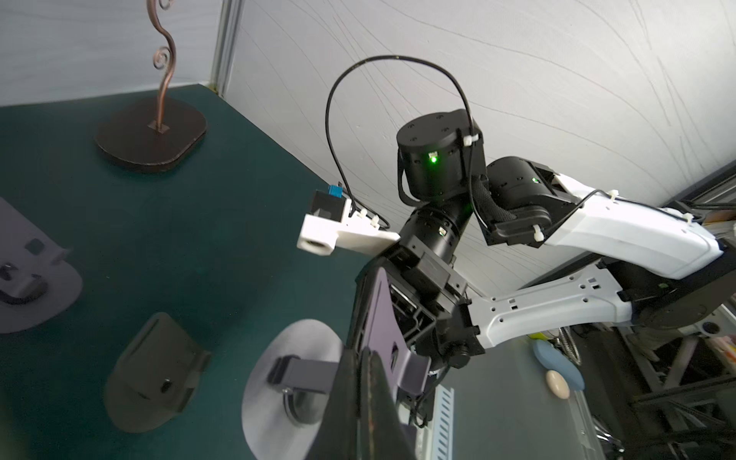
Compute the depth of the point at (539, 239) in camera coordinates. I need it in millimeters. 235 millimeters
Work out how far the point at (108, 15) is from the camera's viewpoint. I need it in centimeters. 43.7 centimeters
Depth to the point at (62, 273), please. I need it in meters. 0.309 meters
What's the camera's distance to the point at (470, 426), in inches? 18.7 inches
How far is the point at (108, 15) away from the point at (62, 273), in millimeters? 413 millimeters
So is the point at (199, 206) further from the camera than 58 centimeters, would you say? no
